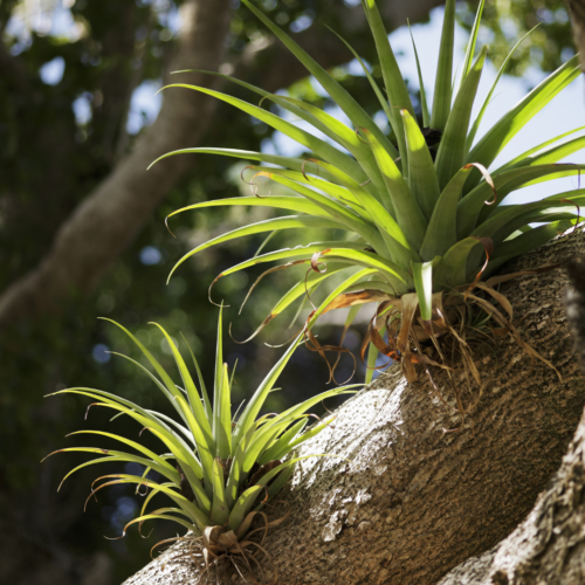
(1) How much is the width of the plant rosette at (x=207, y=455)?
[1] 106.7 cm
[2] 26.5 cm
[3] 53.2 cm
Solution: 2
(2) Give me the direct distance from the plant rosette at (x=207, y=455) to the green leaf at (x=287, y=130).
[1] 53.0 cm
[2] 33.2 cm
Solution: 2
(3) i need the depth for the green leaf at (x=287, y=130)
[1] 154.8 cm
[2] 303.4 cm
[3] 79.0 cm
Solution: 3
